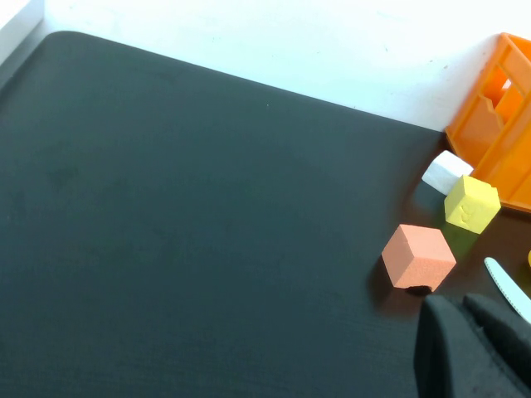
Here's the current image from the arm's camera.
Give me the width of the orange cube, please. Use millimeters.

60 mm

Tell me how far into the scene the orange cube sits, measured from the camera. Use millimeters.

385 mm

